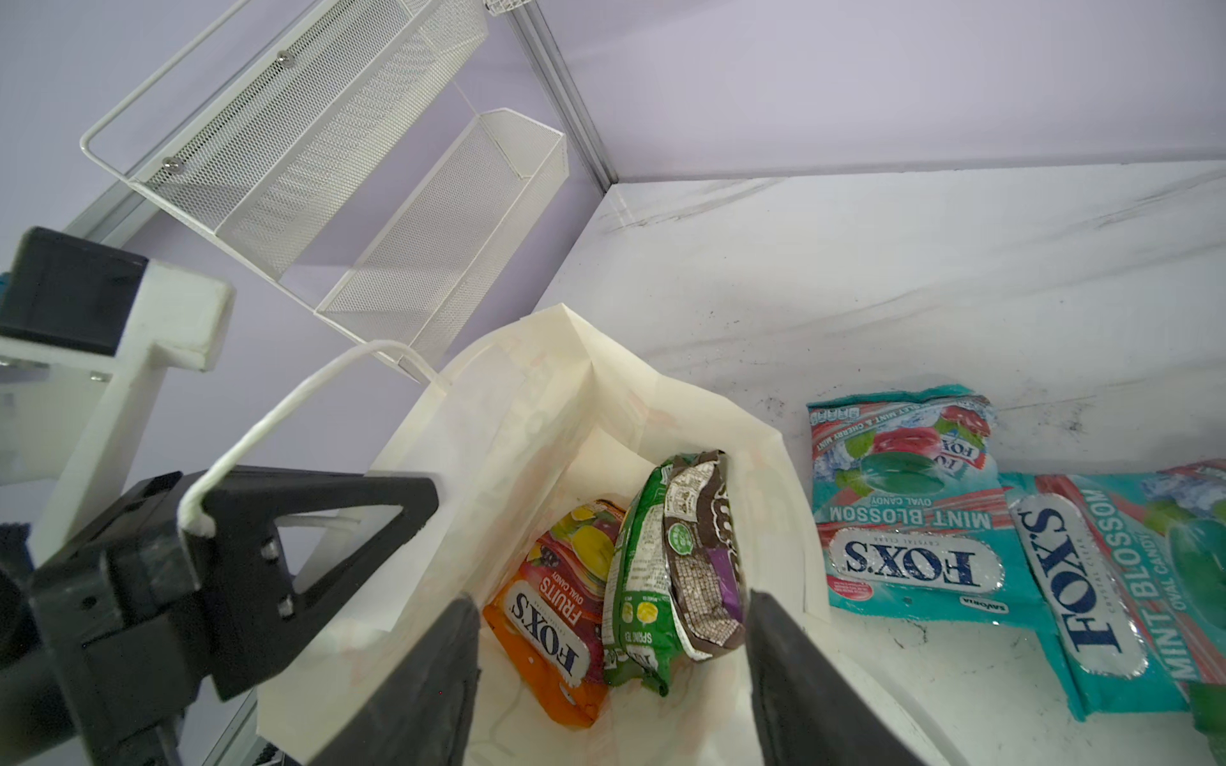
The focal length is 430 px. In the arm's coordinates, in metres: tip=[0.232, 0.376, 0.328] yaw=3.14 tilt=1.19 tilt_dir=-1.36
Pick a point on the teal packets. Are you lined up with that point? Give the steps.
Teal packets: pixel (908, 524)
Spot straight below the gripper: (802, 693)
Gap right in the picture ~ 0.101 m
Gap up in the picture ~ 0.087 m
Picture right, in the arm's axes = (cos(yaw), sin(yaw)) = (cos(3.14), sin(3.14)) = (-1.000, 0.002)
Picture up, in the arm's axes = (-sin(yaw), cos(yaw)) = (-0.002, -1.000)
Move = gap right * picture right + gap up * picture up = 0.101 * (-1.000, 0.002) + 0.087 * (-0.002, -1.000) = (-0.101, -0.087) m
Target = tip + move = (0.232, 0.376) + (-0.101, -0.087) = (0.131, 0.289) m
Length of the move = sqrt((-0.101)**2 + (-0.087)**2) = 0.133 m
Lined up (within 0.02 m)? 0.133 >= 0.02, so no
